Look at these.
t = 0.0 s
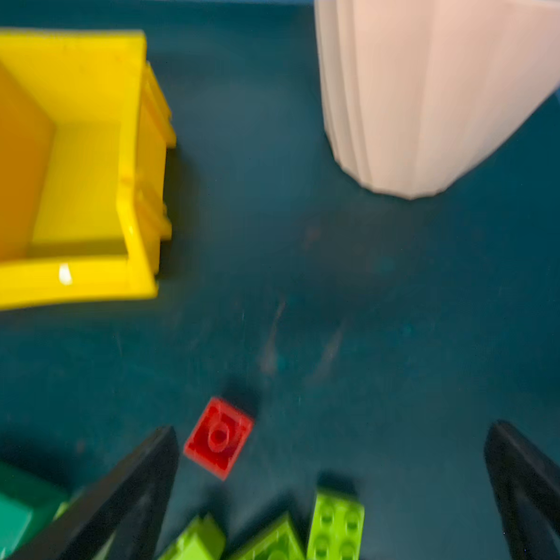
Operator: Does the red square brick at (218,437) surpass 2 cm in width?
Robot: Yes.
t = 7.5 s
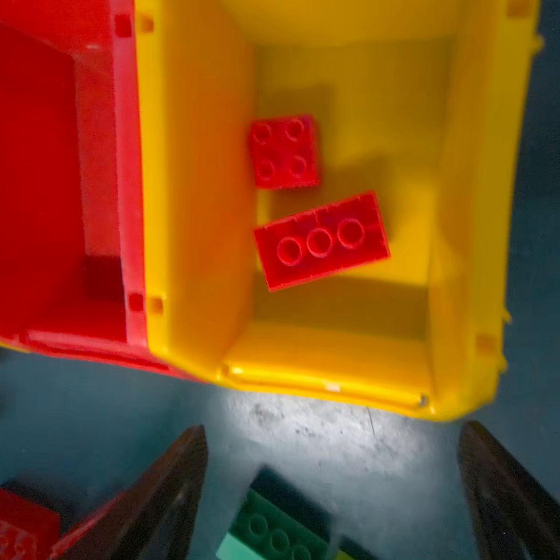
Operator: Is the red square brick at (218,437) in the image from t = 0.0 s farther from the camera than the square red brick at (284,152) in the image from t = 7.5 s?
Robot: Yes.
